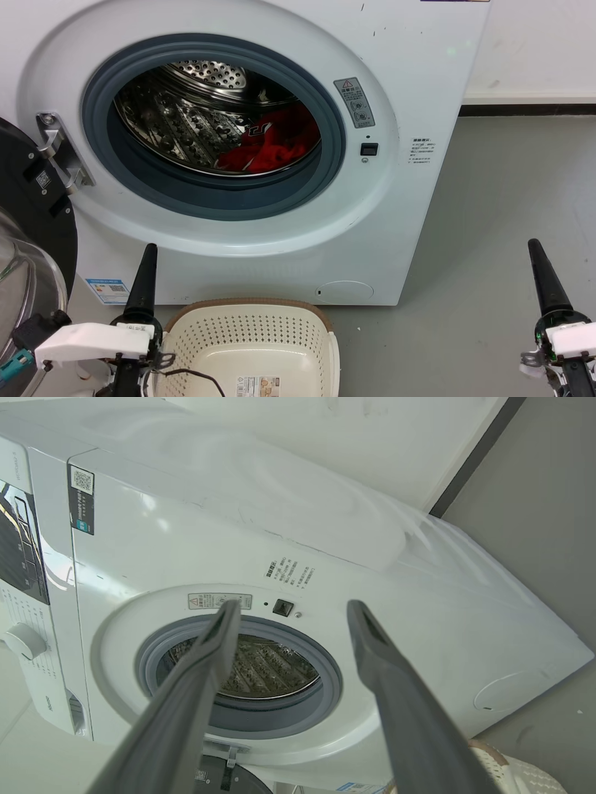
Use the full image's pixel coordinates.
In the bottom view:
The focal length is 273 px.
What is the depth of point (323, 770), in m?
0.618
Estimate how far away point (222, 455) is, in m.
0.421
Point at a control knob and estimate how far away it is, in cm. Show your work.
Position in the image: (25, 641)
Edge pixels: (10, 627), (39, 655)
Span in the image = sqrt((39 - 10)**2 + (655 - 627)**2) = 40 px
True span ~ 5.5 cm
Depth = focal length * true span / span in the image = 273 * 5.5 / 40 = 37.5 cm
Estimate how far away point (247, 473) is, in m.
0.399
